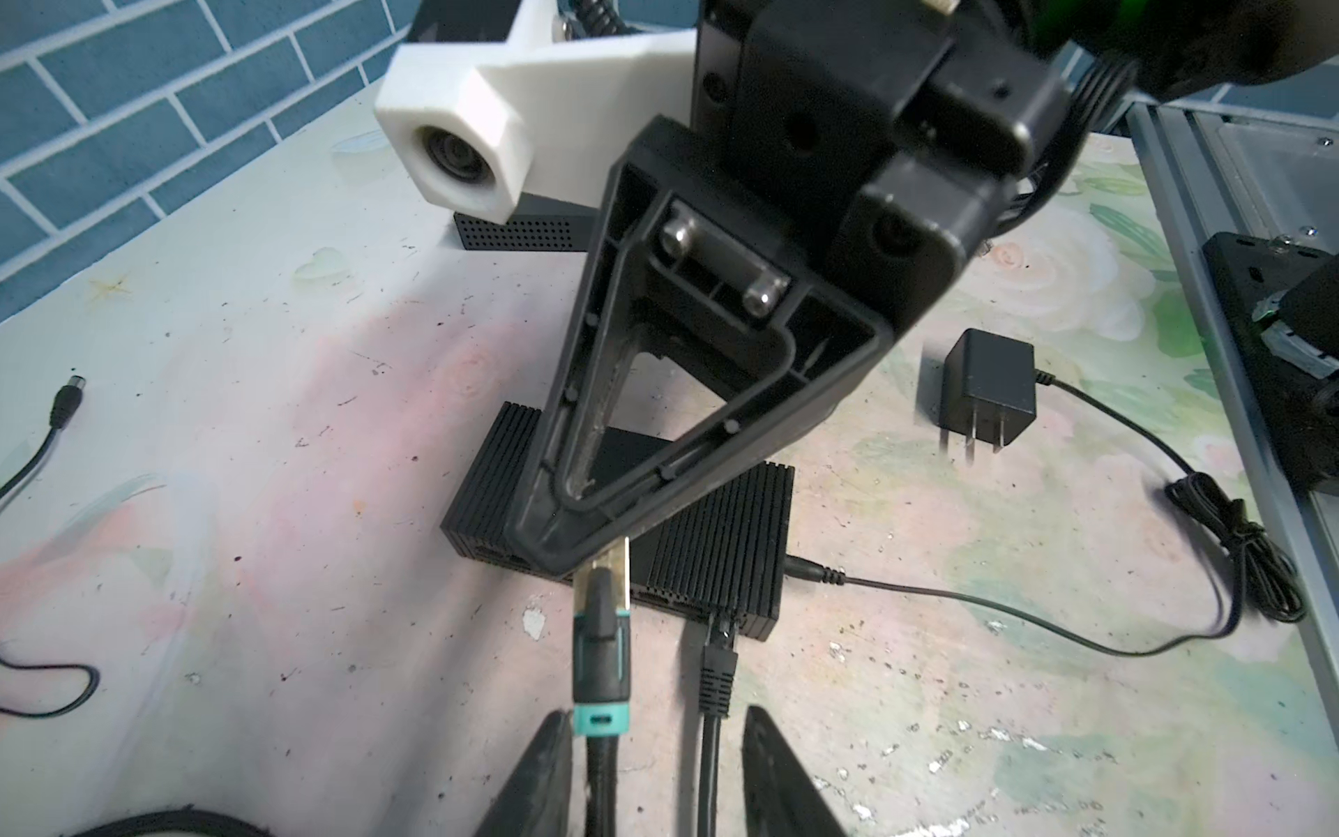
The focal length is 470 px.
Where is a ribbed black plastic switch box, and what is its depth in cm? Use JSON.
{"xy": [724, 552], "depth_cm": 18.6}
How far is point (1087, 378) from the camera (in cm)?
27.1
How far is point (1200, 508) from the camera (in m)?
0.22
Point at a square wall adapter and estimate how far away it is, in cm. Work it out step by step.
Pixel: (989, 388)
Opposite edges: (978, 439), (1002, 336)
Apparent size = sqrt((1002 - 978)^2 + (439 - 336)^2) = 106 px
Physical size: about 5.6 cm
Depth = focal length * physical size / apparent size = 470 * 5.6 / 106 = 24.8 cm
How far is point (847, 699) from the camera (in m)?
0.18
